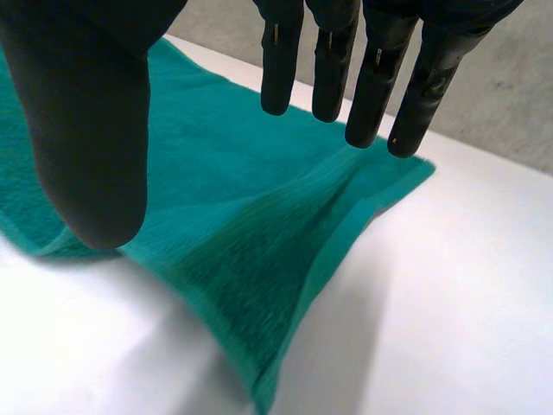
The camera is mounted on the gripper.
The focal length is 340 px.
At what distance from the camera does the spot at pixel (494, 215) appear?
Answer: 0.399 m, roughly.
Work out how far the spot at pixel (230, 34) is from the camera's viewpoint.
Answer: It's roughly 0.725 m from the lens.
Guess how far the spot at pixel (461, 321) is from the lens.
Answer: Depth: 0.267 m.
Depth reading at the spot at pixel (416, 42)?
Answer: 0.589 m.
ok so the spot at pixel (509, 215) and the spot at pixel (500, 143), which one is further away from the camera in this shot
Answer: My answer is the spot at pixel (500, 143).
